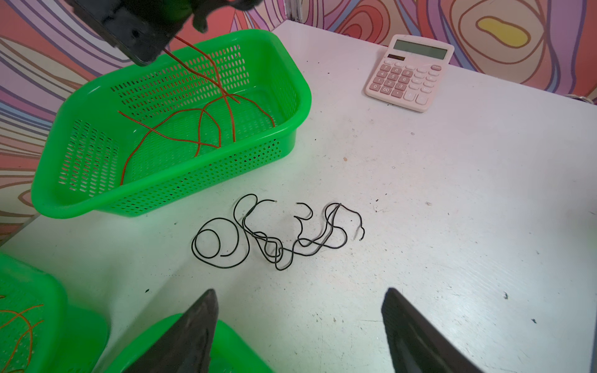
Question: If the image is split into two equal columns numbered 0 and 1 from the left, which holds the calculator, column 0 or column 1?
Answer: column 1

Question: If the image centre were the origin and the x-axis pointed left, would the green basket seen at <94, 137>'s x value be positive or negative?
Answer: positive

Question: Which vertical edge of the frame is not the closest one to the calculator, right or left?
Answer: left

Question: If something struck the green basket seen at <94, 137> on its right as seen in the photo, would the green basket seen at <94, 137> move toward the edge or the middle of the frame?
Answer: the edge

